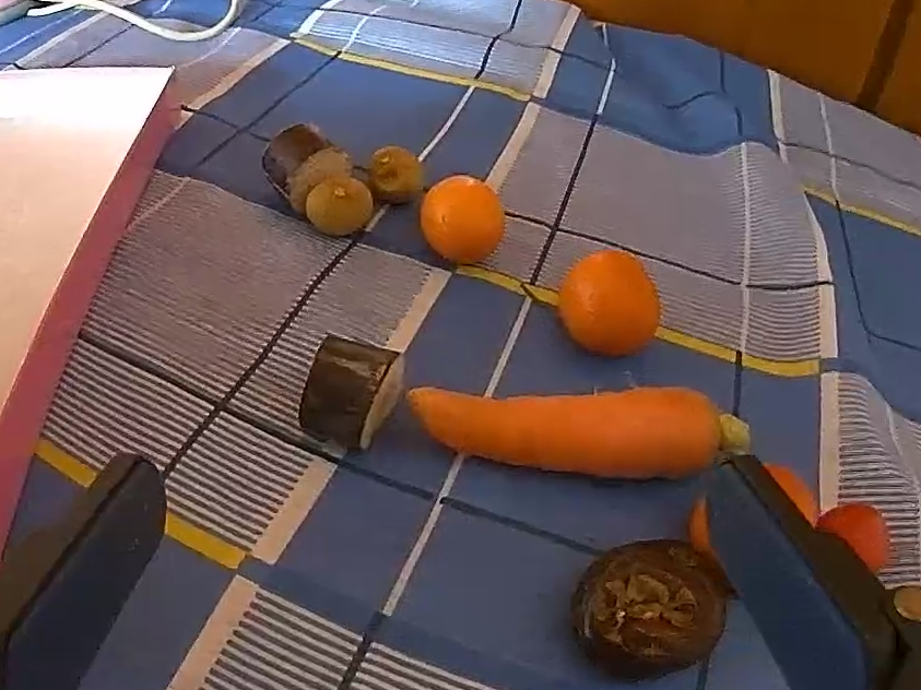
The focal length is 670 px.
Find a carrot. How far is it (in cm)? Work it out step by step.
Pixel: (645, 432)
Endpoints: (565, 396), (565, 471)
Size in pixels = 471 - 396 = 75 px
Physical size ~ 2.4 cm
Distance from the camera = focal length * physical size / size in pixels = 670 * 2.4 / 75 = 21.4 cm
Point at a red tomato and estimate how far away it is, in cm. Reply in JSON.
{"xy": [863, 516], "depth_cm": 17.4}
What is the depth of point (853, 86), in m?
0.459
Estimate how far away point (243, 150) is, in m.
0.336
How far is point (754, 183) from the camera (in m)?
0.335
